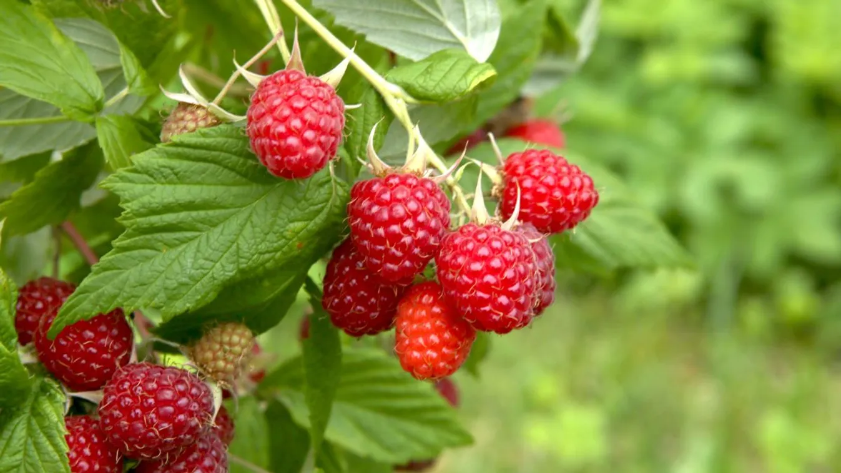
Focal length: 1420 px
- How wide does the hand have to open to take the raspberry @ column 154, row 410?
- 0.020 m
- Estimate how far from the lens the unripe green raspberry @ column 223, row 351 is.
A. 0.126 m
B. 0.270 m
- B
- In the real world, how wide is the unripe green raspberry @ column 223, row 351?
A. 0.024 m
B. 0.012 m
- B
